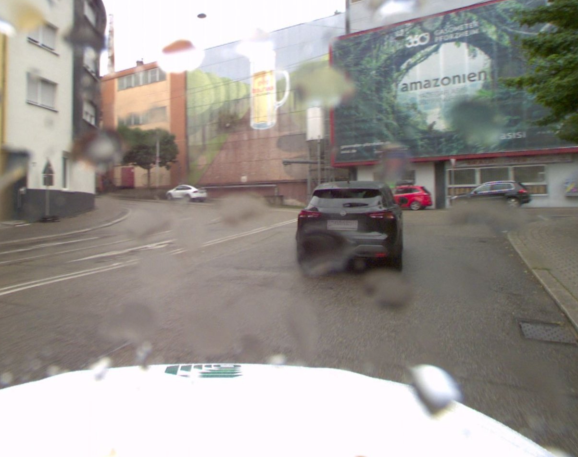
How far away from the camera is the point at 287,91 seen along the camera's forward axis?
4829 centimetres

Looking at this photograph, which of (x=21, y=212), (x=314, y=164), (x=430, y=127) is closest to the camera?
(x=21, y=212)

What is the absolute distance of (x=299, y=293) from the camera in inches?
322

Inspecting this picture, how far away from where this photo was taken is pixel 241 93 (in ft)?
166

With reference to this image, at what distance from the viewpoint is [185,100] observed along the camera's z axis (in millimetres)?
54115

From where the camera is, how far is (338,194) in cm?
808

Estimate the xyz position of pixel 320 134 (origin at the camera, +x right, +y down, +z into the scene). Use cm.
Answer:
(251, -844, 4332)

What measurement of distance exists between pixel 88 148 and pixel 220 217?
9.78m

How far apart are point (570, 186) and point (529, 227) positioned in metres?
19.5

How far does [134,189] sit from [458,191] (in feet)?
108

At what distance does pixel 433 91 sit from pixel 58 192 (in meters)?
25.6

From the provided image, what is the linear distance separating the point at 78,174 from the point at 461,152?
24.6 meters

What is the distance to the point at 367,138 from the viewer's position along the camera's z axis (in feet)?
118

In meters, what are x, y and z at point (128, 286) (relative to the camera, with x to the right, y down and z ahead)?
(-2.49, 0.89, 6.90)

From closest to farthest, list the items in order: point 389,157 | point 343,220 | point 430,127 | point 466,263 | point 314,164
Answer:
point 343,220
point 466,263
point 389,157
point 430,127
point 314,164

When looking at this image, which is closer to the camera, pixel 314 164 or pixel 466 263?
pixel 466 263

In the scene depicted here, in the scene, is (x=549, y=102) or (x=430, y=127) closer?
(x=549, y=102)

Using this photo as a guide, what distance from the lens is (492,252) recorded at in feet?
36.3

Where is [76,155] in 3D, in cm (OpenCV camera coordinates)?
(-1125, -372, 2277)

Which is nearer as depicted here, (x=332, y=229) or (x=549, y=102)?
(x=332, y=229)

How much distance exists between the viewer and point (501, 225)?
51.3ft

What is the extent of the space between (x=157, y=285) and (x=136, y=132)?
1732 inches

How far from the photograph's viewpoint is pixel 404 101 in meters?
34.7
